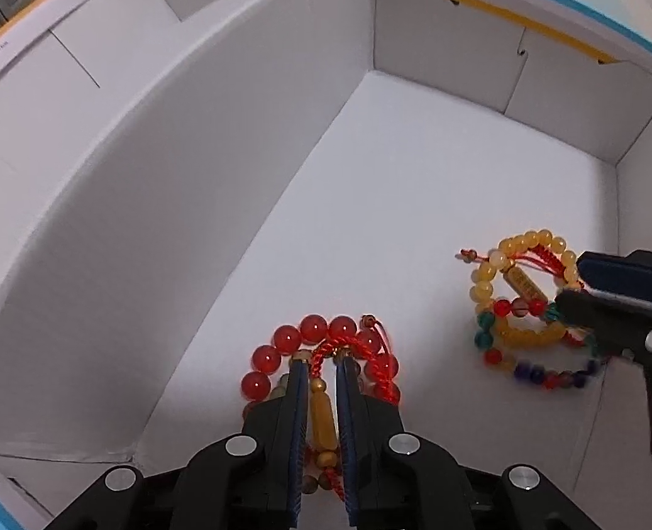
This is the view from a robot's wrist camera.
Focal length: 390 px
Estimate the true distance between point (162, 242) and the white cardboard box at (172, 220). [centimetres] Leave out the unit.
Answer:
0.9
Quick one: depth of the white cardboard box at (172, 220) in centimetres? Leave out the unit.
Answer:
14.4
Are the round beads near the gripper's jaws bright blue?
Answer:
No, they're mostly red.
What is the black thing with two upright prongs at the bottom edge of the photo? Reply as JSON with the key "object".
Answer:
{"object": "gripper"}
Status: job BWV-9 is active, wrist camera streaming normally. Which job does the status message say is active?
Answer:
BWV-9
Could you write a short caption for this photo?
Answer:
Robot gripper reaching for beaded bracelets
